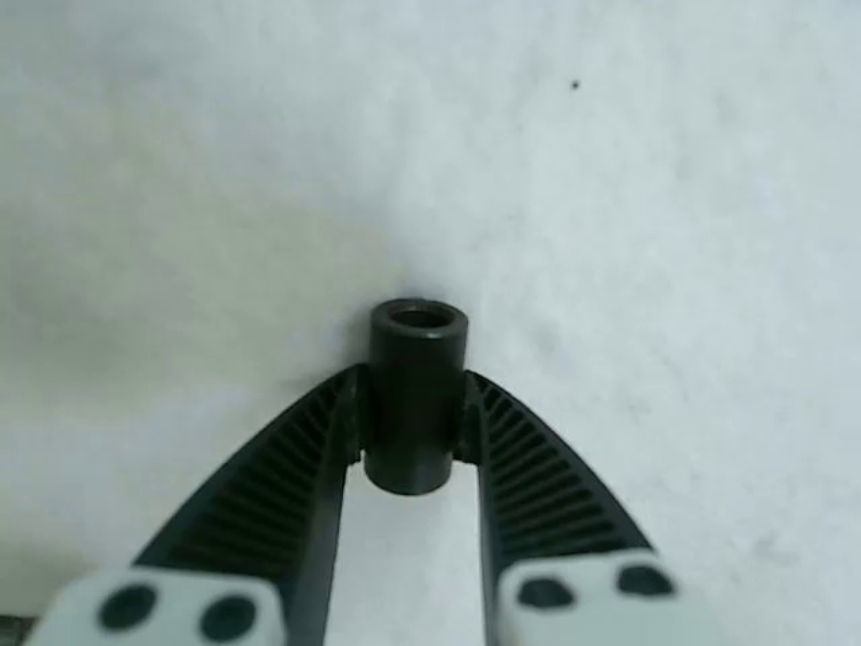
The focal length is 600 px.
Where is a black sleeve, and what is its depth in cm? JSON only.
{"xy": [417, 361], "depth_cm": 12.4}
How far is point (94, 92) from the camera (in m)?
0.124
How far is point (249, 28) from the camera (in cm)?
12.1
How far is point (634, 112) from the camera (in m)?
0.132
